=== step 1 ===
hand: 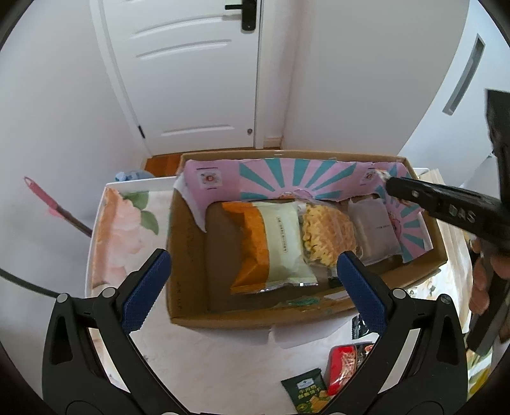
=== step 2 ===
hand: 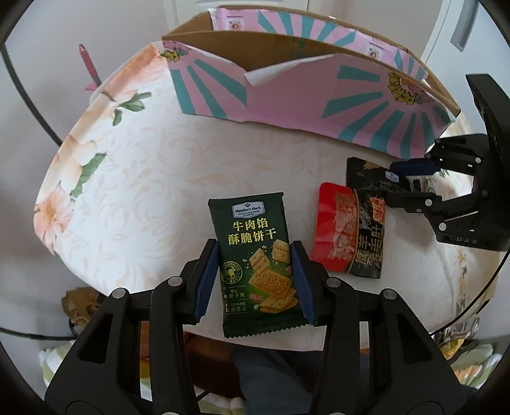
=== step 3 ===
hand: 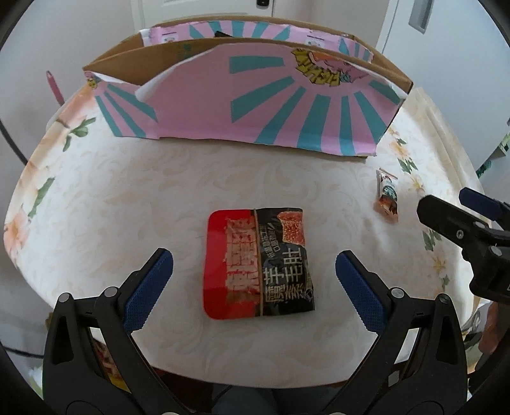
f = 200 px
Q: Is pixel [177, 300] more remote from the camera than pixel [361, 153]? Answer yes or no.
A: No.
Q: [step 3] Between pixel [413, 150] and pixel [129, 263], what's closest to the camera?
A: Pixel [129, 263].
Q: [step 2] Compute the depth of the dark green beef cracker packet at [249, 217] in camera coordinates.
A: 12.4 cm.
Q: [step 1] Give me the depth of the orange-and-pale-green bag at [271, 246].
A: 20.3 cm.
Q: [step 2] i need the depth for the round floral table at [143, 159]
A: 18.0 cm.
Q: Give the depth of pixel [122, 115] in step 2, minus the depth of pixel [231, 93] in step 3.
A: 7.4 cm.
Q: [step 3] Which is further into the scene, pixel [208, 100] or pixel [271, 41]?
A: Pixel [208, 100].
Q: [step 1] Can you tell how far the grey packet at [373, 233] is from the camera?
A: 23.5 cm.
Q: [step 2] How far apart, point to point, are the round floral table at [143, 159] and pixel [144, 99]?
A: 12.2 cm.
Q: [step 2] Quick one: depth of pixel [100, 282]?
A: 12.1 cm.
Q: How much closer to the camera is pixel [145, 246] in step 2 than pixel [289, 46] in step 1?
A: 60.9 cm.
